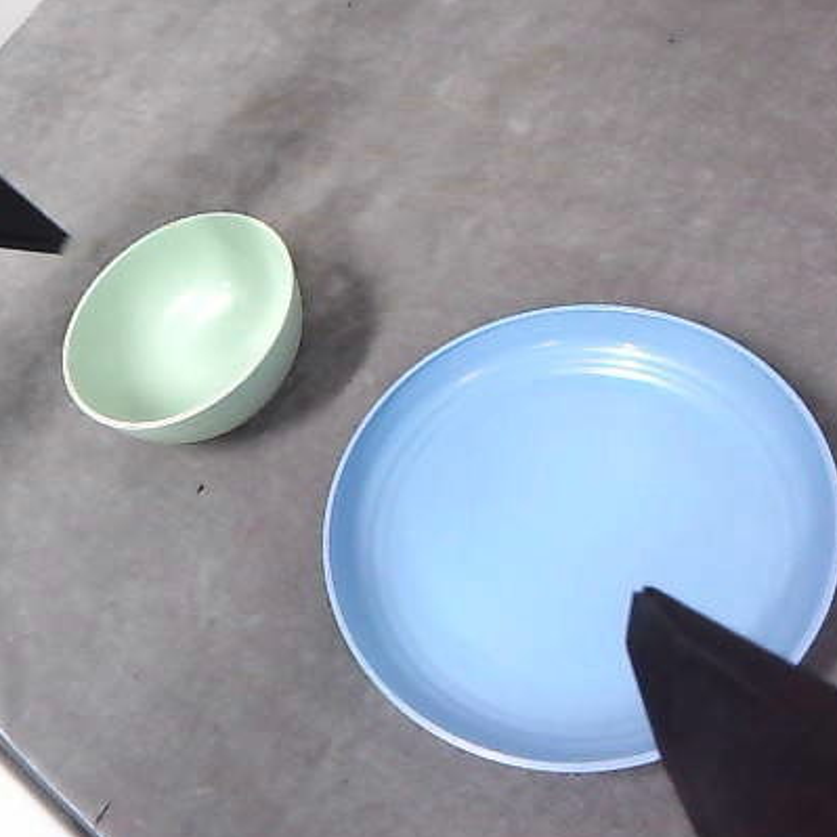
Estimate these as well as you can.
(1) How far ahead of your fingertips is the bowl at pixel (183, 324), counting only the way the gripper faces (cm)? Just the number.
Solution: 42.5
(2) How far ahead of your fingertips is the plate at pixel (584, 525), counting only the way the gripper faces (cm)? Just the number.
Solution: 24.0
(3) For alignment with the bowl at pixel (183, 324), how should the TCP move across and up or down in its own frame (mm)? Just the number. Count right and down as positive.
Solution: [-57, +89]
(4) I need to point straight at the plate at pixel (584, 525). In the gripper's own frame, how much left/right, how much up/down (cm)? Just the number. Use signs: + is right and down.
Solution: [+12.4, +12.0]
